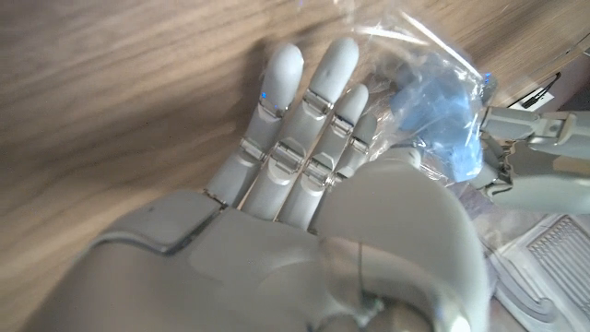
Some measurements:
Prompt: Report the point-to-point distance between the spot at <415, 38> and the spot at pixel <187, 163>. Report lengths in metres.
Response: 0.16 metres

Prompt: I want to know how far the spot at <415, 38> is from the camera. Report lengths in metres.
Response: 0.12 metres.

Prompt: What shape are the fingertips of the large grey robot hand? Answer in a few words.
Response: Rounded and smooth

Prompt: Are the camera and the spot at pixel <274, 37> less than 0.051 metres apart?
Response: nope

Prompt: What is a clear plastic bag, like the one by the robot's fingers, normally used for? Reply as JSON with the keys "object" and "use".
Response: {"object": "clear plastic bag", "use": "holding and protecting items"}

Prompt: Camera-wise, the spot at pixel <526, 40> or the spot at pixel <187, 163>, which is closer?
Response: Pretty sure it's the spot at pixel <187, 163>.

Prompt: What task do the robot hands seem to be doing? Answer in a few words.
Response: Handling a clear plastic bag

